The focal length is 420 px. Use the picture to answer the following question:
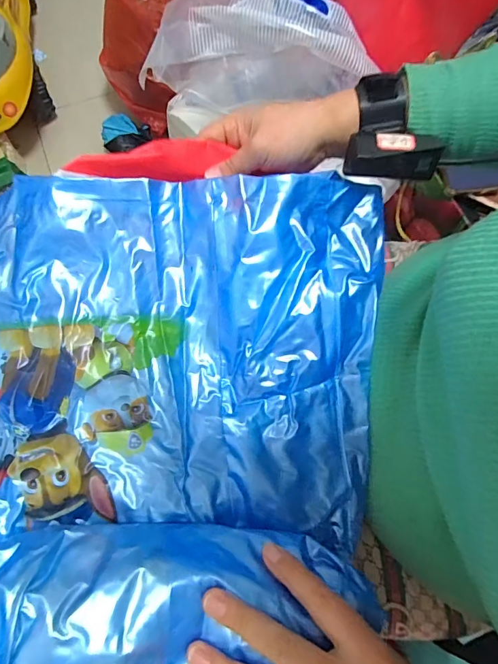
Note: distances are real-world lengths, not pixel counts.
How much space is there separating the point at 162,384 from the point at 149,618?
0.521ft

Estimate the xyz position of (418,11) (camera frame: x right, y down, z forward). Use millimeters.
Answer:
(186, -367, 498)

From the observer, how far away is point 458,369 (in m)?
0.273

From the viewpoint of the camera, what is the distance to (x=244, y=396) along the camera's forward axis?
0.356m

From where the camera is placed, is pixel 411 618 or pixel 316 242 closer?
pixel 316 242

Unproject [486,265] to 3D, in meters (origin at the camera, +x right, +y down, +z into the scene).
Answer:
(0.132, -0.040, 0.266)

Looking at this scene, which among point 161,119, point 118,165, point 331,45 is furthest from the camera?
point 161,119

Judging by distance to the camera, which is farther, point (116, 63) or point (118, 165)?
point (116, 63)

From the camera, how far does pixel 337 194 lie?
0.362m

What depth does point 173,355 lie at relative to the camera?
0.353 meters

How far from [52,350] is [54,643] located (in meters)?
0.196

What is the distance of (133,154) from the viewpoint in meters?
0.334

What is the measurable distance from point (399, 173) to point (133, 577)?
0.355 m

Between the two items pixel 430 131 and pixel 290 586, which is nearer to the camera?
pixel 290 586

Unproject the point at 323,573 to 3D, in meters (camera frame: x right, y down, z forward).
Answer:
(0.046, 0.163, 0.308)

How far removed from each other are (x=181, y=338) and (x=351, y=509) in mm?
191

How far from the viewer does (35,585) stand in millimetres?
254

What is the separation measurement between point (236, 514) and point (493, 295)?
0.773 feet

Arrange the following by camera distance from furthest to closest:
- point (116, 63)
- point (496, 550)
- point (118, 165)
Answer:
1. point (116, 63)
2. point (118, 165)
3. point (496, 550)

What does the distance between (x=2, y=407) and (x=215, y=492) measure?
7.23 inches

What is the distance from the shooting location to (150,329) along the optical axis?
0.351 metres

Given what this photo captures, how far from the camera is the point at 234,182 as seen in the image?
335 millimetres

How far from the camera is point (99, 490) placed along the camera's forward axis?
32.6cm
